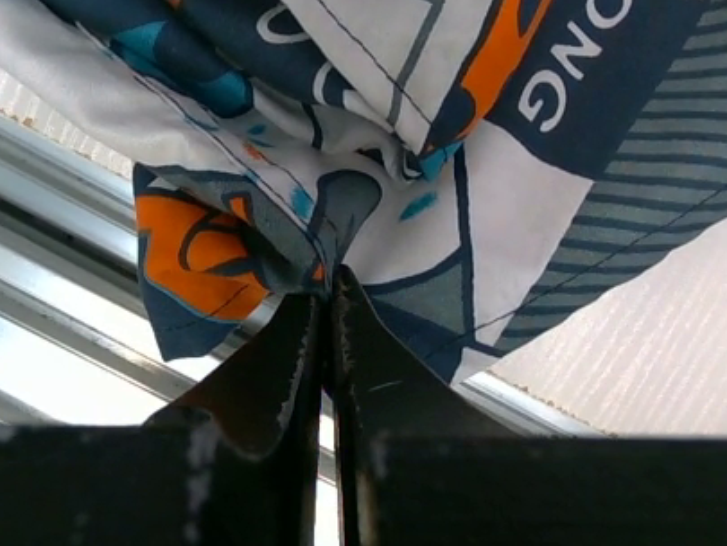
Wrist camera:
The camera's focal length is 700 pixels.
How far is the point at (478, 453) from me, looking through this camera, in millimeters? 35 millimeters, roughly.
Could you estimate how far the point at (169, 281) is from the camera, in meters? Estimated at 0.150 meters.
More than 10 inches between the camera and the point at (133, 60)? no
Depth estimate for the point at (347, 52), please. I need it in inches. The point at (347, 52) sits about 5.7 inches away.
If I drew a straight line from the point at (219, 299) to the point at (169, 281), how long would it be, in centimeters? The distance is about 1.1 centimeters.
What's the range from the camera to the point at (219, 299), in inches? I'd say 6.0 inches.
